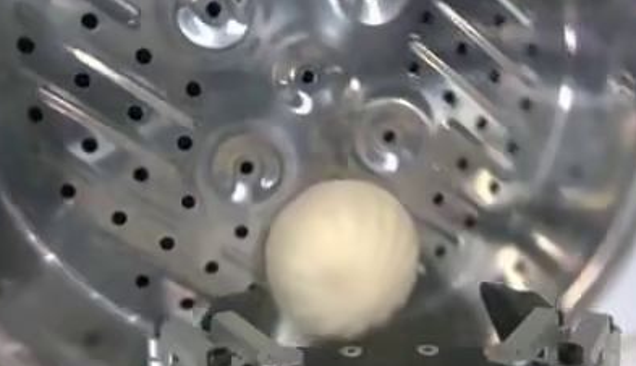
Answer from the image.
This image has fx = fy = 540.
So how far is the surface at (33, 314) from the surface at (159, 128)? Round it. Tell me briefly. Somewhere around 9 cm.
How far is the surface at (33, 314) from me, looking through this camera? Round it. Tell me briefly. Its depth is about 22 cm.
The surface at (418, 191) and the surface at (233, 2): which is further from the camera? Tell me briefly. Farther: the surface at (418, 191)
